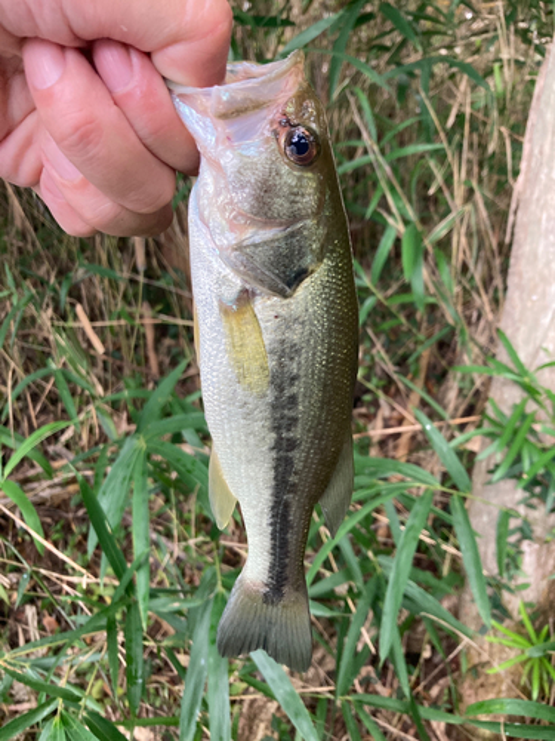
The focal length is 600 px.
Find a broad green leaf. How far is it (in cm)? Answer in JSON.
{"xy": [141, 534], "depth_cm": 34.1}
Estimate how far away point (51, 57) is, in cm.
20.7
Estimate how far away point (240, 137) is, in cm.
23.4
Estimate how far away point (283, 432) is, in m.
0.26
